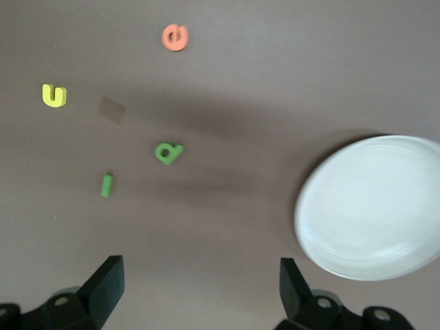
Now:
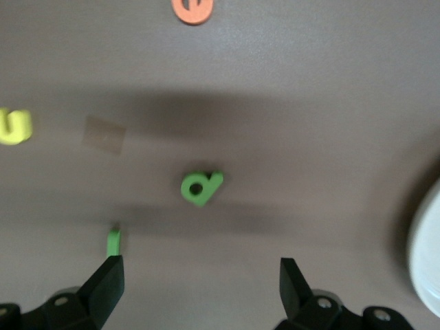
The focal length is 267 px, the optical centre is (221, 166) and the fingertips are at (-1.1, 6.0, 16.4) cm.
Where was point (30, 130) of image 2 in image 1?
[65, 100]
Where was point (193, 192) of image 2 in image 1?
[163, 155]
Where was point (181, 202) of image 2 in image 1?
[155, 160]
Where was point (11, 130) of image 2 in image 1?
[54, 98]
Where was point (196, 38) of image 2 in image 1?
[175, 59]
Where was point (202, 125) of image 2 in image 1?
[174, 112]
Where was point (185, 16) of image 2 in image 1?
[168, 46]
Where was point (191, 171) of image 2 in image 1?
[163, 141]
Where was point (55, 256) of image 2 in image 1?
[66, 189]
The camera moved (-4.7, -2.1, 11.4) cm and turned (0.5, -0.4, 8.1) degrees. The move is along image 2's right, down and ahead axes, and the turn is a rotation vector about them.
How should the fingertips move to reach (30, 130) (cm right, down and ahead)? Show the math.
Same point in image 1: (65, 100)
Lens distortion: small
Corrected for the turn = (65, 100) rotated by (-0.5, 0.4, -8.1) degrees = (60, 125)
Parallax in x = 60 - 30 = 30 px
Pixels from centre = 60 - 221 = -161 px
Depth = (focal length × move right - pixels from centre × move ahead) / parallax = (267 × (-4.7) - (-161) × 11.4) / 30 = (-1254.9 - (-1835.4)) / 30 = 580.5 / 30 = 19.4 cm
Right of the camera ≈ -14.1 cm
Down from the camera ≈ -2.6 cm
From the fingertips = (right, down, depth) - fingertips = (-14.1, -2.6, 19.4) - (-1.1, 6.0, 16.4) = (-13.0, -8.6, 3.0) cm
Between the fingers? no
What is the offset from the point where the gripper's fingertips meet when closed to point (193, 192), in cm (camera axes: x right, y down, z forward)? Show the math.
Same point in image 1: (163, 155)
Lens distortion: small
Corrected for the turn = (163, 155) rotated by (-0.5, 0.4, -8.1) degrees = (164, 165)
Parallax in x = 164 - 193 = -29 px
Pixels from centre = 164 - 221 = -57 px
Depth = (focal length × move right - pixels from centre × move ahead) / parallax = (267 × (-4.7) - (-57) × 11.4) / (-29) = (-1254.9 - (-649.8)) / (-29) = -605.1 / (-29) = 20.9 cm
Right of the camera = (x - centre x) × depth / focal length = (193 - 221) × 20.9 / 267 = -2.2 cm
Down from the camera = (y - centre y) × depth / focal length = (192 - 166) × 20.9 / 267 = 2.0 cm
From the fingertips = (right, down, depth) - fingertips = (-2.2, 2.0, 20.9) - (-1.1, 6.0, 16.4) = (-1.1, -4.0, 4.5) cm
Between the fingers? no
